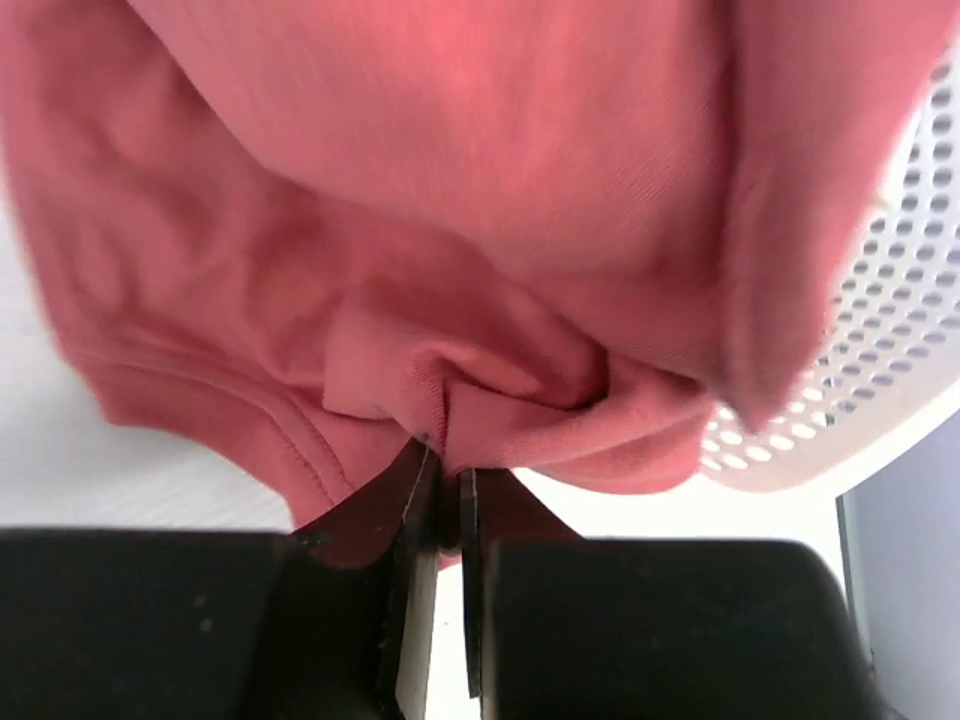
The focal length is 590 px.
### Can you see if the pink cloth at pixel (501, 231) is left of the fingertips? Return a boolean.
False

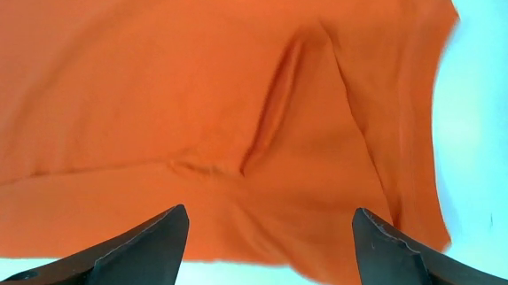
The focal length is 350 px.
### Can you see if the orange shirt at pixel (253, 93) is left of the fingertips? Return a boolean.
True

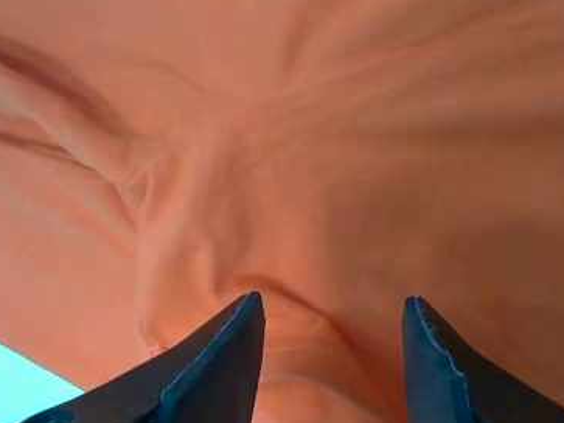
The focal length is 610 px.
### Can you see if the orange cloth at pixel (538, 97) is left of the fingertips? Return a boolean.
False

